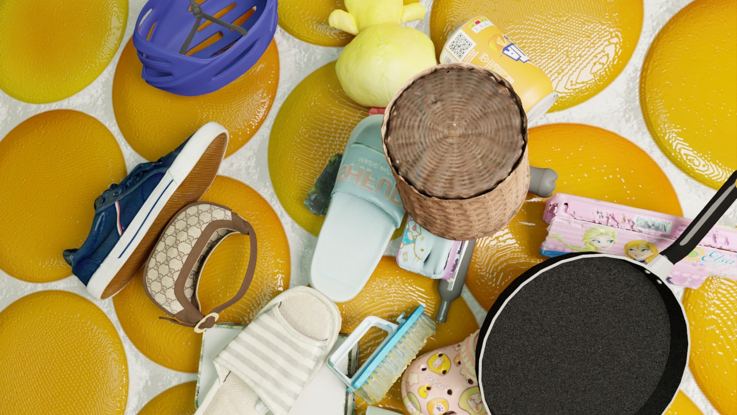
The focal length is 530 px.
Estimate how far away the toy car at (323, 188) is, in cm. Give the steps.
Edges: (335, 154), (315, 214)
Physical size parallel to the image plane ≈ 8.6 cm
Size in pixels = √((335 − 315)² + (214 − 154)²) = 63 px
Depth = focal length × physical size ÷ size in pixels = 530 × 8.6 ÷ 63 = 72.3 cm
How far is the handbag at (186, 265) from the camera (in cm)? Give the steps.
Edges: (228, 207), (162, 319)
Physical size parallel to the image plane ≈ 17.1 cm
Size in pixels = √((228 − 162)² + (319 − 207)²) = 130 px
Depth = focal length × physical size ÷ size in pixels = 530 × 17.1 ÷ 130 = 69.7 cm
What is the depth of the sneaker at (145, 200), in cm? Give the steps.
Edges: (214, 122), (81, 281)
Physical size parallel to the image plane ≈ 28.6 cm
Size in pixels = √((214 − 81)² + (281 − 122)²) = 207 px
Depth = focal length × physical size ÷ size in pixels = 530 × 28.6 ÷ 207 = 73.2 cm
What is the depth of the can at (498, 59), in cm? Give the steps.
Edges: (452, 32), (552, 105)
Physical size parallel to the image plane ≈ 15.4 cm
Size in pixels = √((552 − 452)² + (105 − 32)²) = 124 px
Depth = focal length × physical size ÷ size in pixels = 530 × 15.4 ÷ 124 = 65.8 cm
